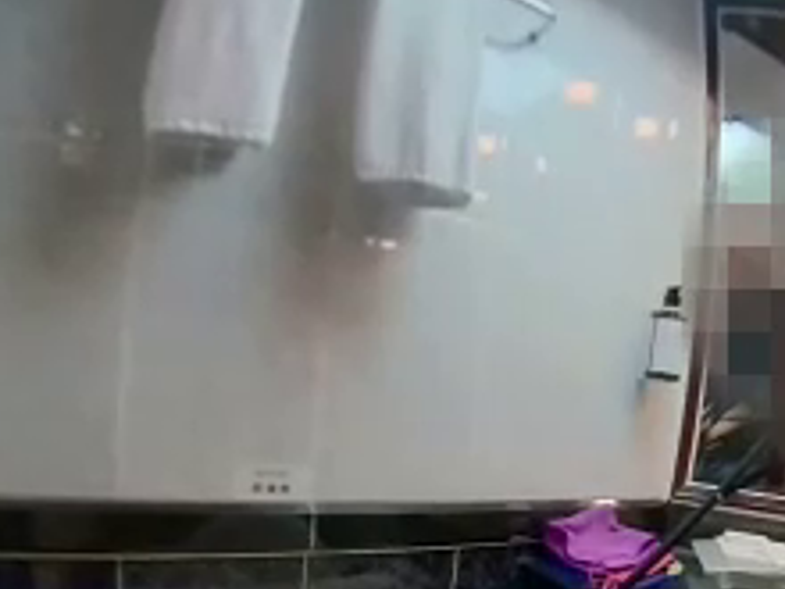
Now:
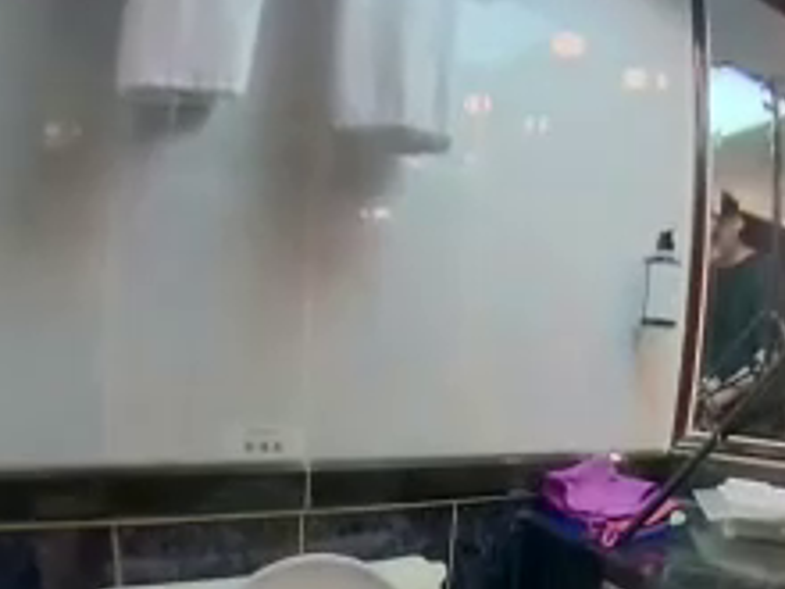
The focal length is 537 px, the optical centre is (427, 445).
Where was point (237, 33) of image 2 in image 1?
[265, 82]
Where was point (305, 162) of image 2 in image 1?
[325, 209]
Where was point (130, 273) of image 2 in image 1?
[148, 311]
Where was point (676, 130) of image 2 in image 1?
[686, 184]
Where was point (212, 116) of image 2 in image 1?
[237, 161]
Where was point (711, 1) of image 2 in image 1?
[725, 58]
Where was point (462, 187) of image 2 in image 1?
[477, 236]
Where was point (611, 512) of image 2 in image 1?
[611, 562]
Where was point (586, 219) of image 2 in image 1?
[596, 272]
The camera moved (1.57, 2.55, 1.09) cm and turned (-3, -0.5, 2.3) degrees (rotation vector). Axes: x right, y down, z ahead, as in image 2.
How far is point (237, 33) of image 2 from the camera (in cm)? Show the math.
Match in image 1: (265, 82)
Lens distortion: too large to triangulate
Estimated depth ≈ 45.6 cm
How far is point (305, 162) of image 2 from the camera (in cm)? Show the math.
Match in image 1: (325, 209)
Lens distortion: too large to triangulate
Estimated depth ≈ 60.7 cm
